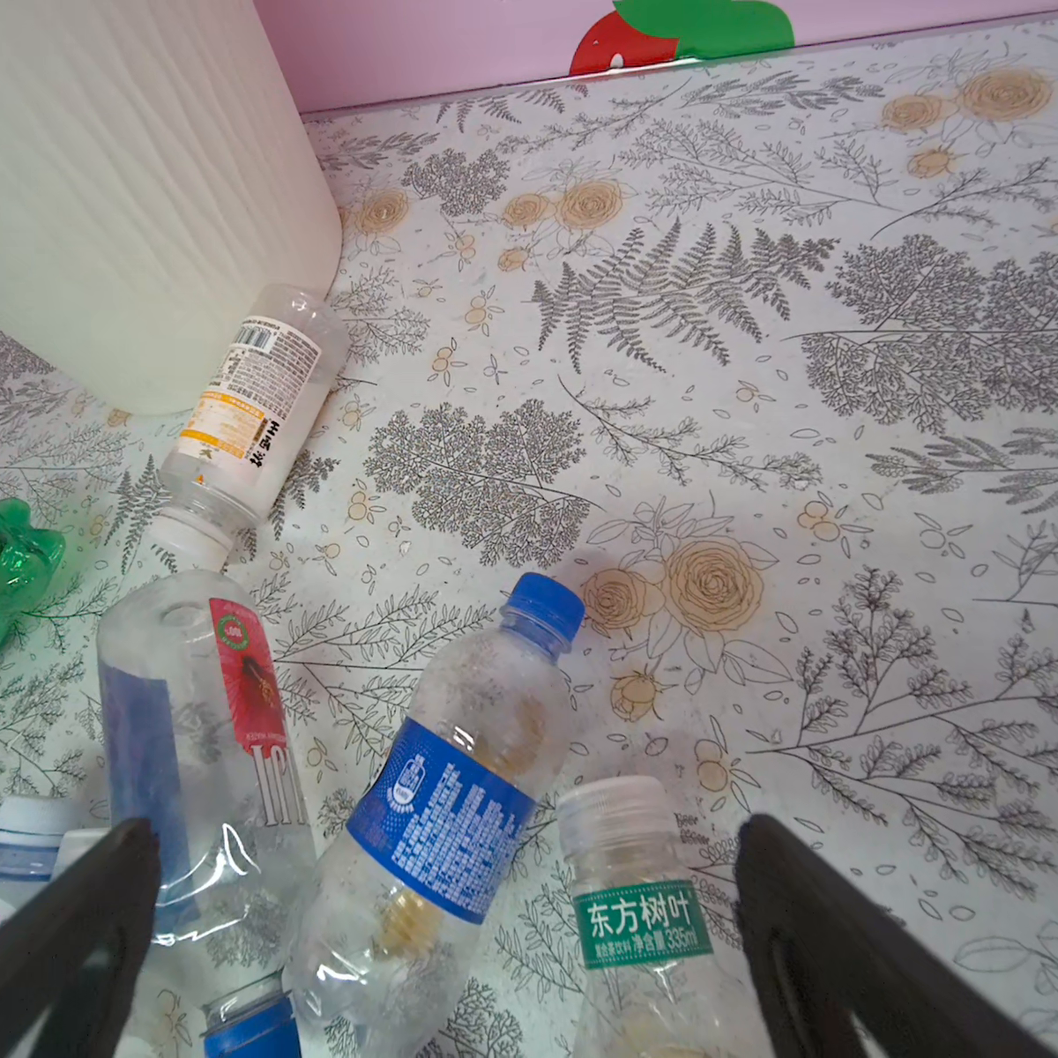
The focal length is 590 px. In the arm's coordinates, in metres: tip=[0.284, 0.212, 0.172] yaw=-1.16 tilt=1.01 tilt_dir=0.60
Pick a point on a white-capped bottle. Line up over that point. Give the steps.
White-capped bottle: pixel (660, 1008)
Going straight down, the gripper lands at: (563, 865)
Error right in the picture ≈ 0.029 m
Error up in the picture ≈ -0.034 m
Picture right, in the arm's axes = (cos(yaw), sin(yaw)) = (cos(-1.16), sin(-1.16)) = (0.399, -0.917)
Picture up, in the arm's axes = (-sin(yaw), cos(yaw)) = (0.917, 0.399)
Move = error right × picture right + error up × picture up = 0.029 × (0.399, -0.917) + (-0.034) × (0.917, 0.399) = (-0.020, -0.040) m
Target = tip + move = (0.284, 0.212) + (-0.020, -0.040) = (0.264, 0.172) m
Length of the move = √((-0.020)² + (-0.040)²) = 0.045 m
Already lined up (within 0.02 m)? 0.045 ≥ 0.02, so no
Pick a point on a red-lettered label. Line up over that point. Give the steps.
Red-lettered label: pixel (242, 644)
Going straight down, the gripper lands at: (563, 865)
Error right in the picture ≈ -0.125 m
Error up in the picture ≈ 0.081 m
Picture right, in the arm's axes = (cos(yaw), sin(yaw)) = (cos(-1.16), sin(-1.16)) = (0.399, -0.917)
Picture up, in the arm's axes = (-sin(yaw), cos(yaw)) = (0.917, 0.399)
Move = error right × picture right + error up × picture up = -0.125 × (0.399, -0.917) + 0.081 × (0.917, 0.399) = (0.024, 0.147) m
Target = tip + move = (0.284, 0.212) + (0.024, 0.147) = (0.308, 0.359) m
Length of the move = √(0.024² + 0.147²) = 0.149 m
Already lined up (within 0.02 m)? 0.149 ≥ 0.02, so no
